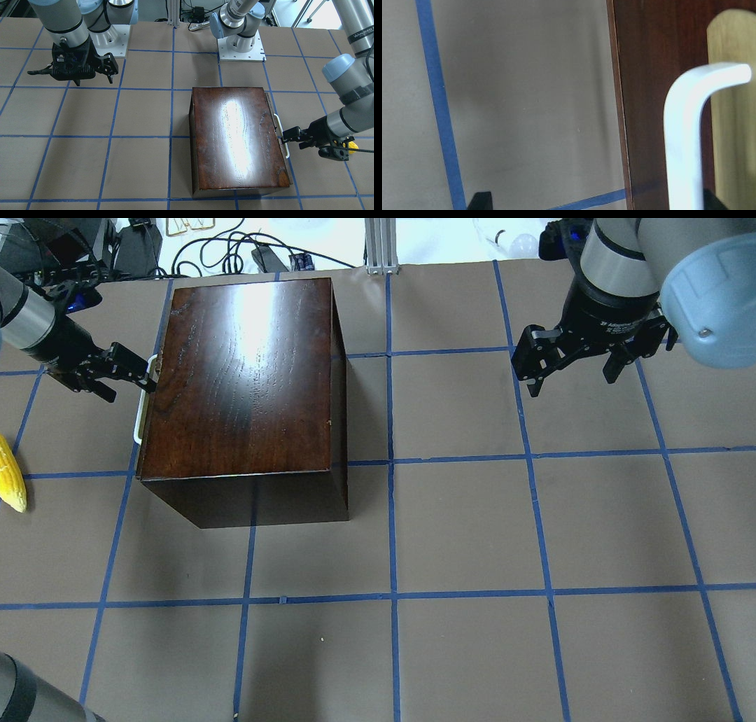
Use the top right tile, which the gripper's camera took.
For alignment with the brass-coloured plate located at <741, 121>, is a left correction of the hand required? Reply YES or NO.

NO.

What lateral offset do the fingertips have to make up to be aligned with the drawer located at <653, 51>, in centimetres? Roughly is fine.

Right: 5cm.

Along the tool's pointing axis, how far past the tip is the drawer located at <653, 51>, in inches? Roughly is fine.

3in.

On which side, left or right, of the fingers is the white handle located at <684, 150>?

Right.

